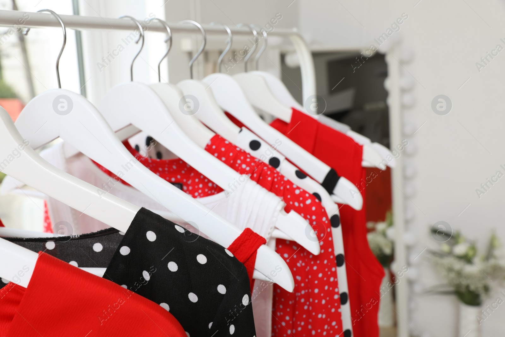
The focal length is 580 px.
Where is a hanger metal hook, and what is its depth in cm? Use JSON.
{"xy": [63, 44], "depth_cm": 49.6}
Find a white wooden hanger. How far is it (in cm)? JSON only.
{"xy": [121, 162], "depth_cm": 45.1}
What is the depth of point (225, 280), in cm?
41.3
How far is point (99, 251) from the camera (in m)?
0.437
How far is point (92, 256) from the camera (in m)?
0.439
